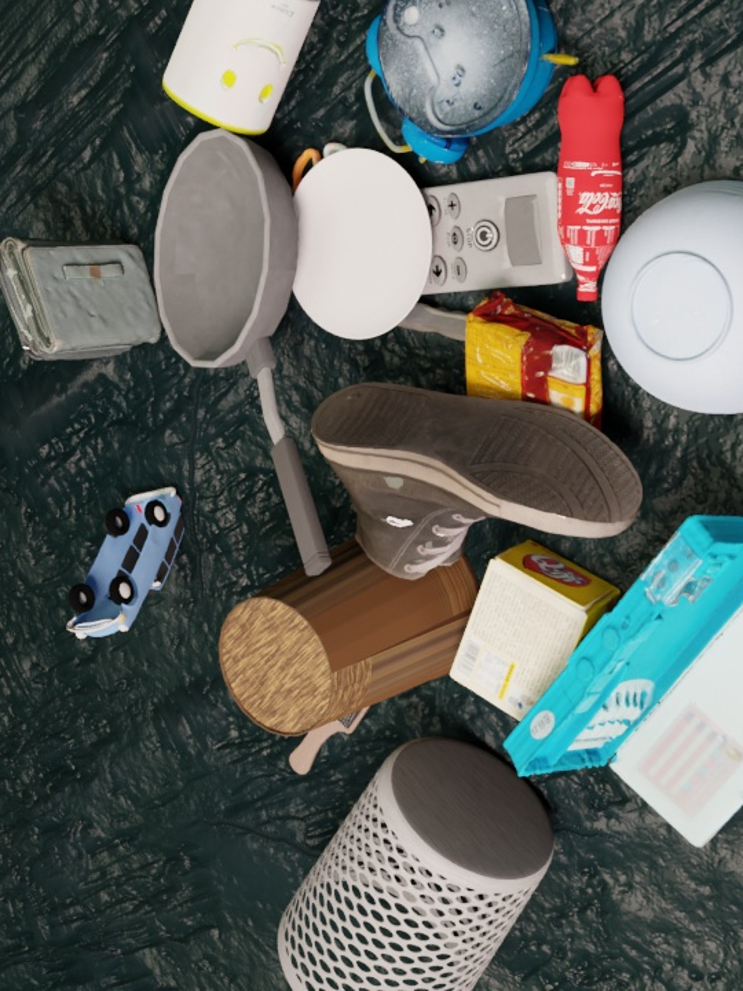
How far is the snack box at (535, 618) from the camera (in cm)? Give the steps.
Edge pixels: (567, 559), (476, 695)
Physical size ≈ 11.8 cm
Size in pixels = √((567 − 476)² + (695 − 559)²) = 164 px
Focal length ≈ 1260 px
Distance = focal length × physical size ÷ size in pixels = 1260 × 11.8 ÷ 164 = 90.7 cm
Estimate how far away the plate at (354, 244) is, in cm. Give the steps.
Edge pixels: (362, 148), (362, 340)
Physical size ≈ 14.0 cm
Size in pixels = 340 − 148 = 192 px
Distance = focal length × physical size ÷ size in pixels = 1260 × 14.0 ÷ 192 = 91.9 cm
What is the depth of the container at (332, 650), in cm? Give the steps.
Edge pixels: (225, 683), (476, 579)
Physical size ≈ 20.0 cm
Size in pixels = √((476 − 225)² + (683 − 579)²) = 272 px
Distance = focal length × physical size ÷ size in pixels = 1260 × 20.0 ÷ 272 = 92.6 cm
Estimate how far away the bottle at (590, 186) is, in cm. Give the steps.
Edge pixels: (590, 79), (584, 301)
Physical size ≈ 14.4 cm
Size in pixels = √((590 − 584)² + (301 − 79)²) = 222 px
Distance = focal length × physical size ÷ size in pixels = 1260 × 14.4 ÷ 222 = 81.7 cm
